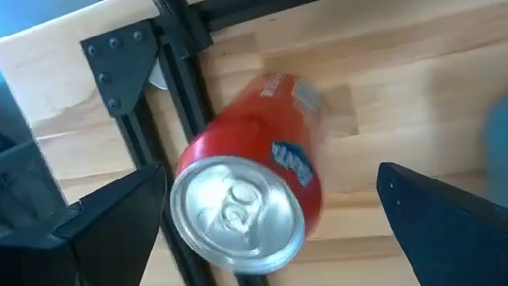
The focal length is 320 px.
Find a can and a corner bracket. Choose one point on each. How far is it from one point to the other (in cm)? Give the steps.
Can: at (247, 189), depth ~ 12.0 cm
Corner bracket: at (124, 67), depth ~ 22.8 cm
Gap in the image plane ~ 10.8 cm
Depth gap = 22.8 - 12.0 = 10.8 cm
Distance = sqrt(gap in the image plane**2 + depth gap**2) = sqrt(10.8**2 + 10.8**2) = 15.3 cm
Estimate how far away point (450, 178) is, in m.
0.22
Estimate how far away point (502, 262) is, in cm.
6.1
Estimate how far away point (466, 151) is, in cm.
21.3
